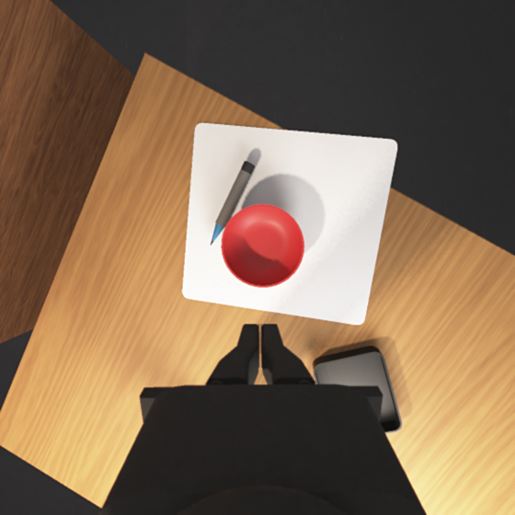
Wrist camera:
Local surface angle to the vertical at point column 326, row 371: 90 deg
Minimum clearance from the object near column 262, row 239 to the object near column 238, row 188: 0.5 inches
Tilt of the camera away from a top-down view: 11 deg
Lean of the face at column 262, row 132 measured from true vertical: 88 deg
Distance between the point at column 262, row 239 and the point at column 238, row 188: 3.3 inches
